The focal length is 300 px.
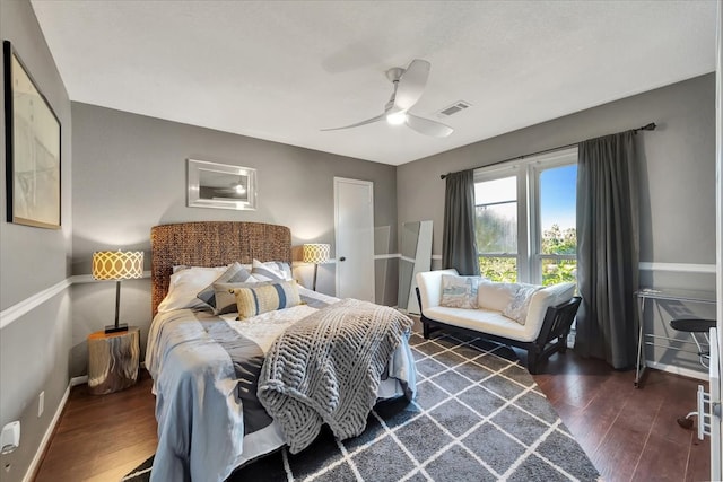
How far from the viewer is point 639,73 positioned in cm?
245

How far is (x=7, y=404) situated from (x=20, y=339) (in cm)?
31

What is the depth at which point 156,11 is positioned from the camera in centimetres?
172

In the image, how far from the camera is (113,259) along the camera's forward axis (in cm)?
249

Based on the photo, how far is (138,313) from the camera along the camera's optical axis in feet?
9.70

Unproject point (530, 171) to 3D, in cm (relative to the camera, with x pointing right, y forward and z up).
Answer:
(205, 363, 85)

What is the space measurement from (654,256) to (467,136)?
7.53 feet

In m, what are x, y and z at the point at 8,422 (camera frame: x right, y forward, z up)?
(-1.60, 1.35, -0.82)

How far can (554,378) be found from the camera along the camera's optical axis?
2.61 metres

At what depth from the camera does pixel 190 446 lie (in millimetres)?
1422

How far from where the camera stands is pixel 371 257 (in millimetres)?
4926

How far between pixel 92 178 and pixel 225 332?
2.12 m

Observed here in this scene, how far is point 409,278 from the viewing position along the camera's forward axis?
16.1 ft

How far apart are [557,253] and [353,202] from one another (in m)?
2.79

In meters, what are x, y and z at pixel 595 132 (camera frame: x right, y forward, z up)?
(2.40, 3.06, 1.11)

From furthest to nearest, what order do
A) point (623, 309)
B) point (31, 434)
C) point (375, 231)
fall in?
point (375, 231) → point (623, 309) → point (31, 434)

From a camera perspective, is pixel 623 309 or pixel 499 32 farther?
pixel 623 309

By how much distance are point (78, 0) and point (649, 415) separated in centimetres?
435

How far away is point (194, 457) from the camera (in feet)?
4.55

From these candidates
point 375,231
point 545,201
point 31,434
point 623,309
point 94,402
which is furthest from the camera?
point 375,231

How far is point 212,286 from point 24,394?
123cm

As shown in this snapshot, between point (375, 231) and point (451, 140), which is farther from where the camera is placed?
point (375, 231)

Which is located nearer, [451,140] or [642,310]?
[642,310]
